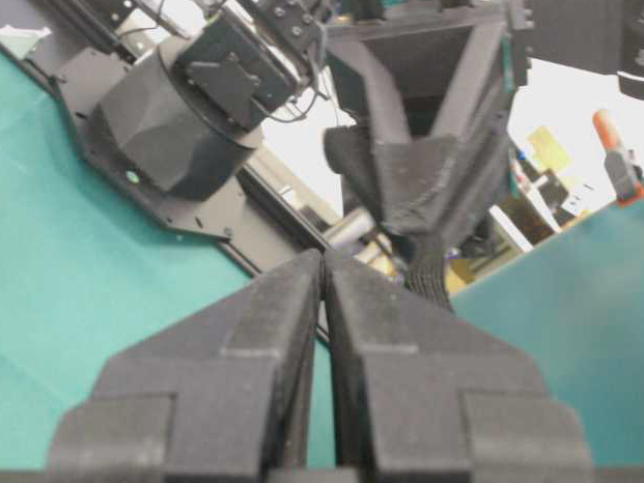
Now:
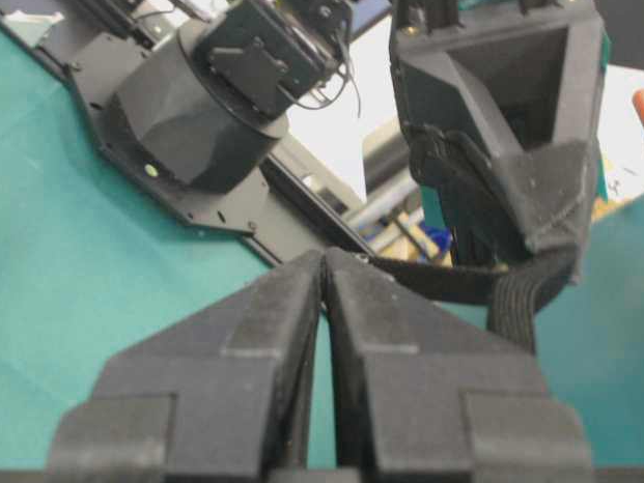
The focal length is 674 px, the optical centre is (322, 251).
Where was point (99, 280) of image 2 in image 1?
[82, 277]
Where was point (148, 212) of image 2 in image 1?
[129, 217]
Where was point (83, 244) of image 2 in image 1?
[67, 243]
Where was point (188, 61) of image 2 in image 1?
[167, 74]
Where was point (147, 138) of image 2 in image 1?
[129, 146]
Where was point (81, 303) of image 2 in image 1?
[65, 297]
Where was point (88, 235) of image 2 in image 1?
[72, 236]
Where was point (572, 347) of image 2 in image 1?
[533, 350]
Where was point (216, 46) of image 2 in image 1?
[194, 60]
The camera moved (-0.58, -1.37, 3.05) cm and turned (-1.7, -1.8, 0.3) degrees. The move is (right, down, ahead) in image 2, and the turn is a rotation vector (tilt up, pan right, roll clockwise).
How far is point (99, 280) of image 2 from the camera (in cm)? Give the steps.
In image 1: (82, 277)
Lens distortion: small
Corrected for the turn = (82, 277) rotated by (1.7, 1.8, -0.3) degrees = (106, 258)
Shift in y = 258 - 280 = -22 px
Pixels from centre = 258 - 251 = 7 px
Depth = (focal length * move down - pixels from centre * move ahead) / shift = (674 * (-1.37) - 7 * 3.05) / (-22) = (-923.38 - 21.35) / (-22) = -944.73 / (-22) = 42.9 cm
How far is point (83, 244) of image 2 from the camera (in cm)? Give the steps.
In image 1: (67, 243)
Lens distortion: small
Corrected for the turn = (67, 243) rotated by (1.7, 1.8, -0.3) degrees = (91, 224)
Shift in y = 224 - 244 = -20 px
Pixels from centre = 224 - 251 = -27 px
Depth = (focal length * move down - pixels from centre * move ahead) / shift = (674 * (-1.37) - (-27) * 3.05) / (-20) = (-923.38 - (-82.35)) / (-20) = -841.03 / (-20) = 42.1 cm
